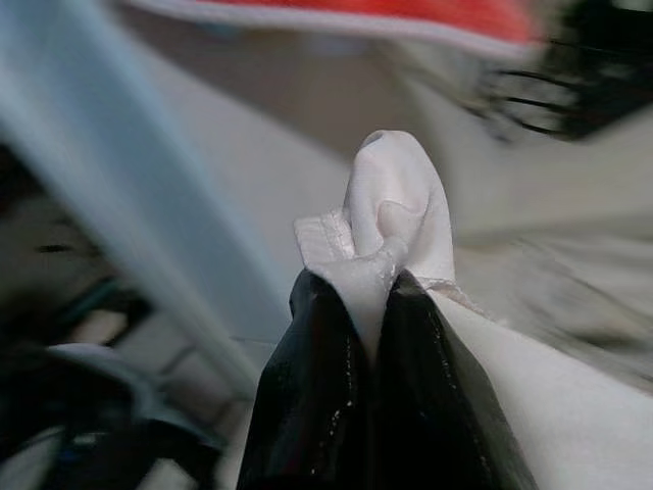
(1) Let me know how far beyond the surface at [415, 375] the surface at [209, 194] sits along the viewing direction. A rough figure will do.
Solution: 23 cm
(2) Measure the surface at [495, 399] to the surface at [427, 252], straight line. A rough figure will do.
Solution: 5 cm
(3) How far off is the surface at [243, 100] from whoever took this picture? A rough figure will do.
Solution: 30 cm
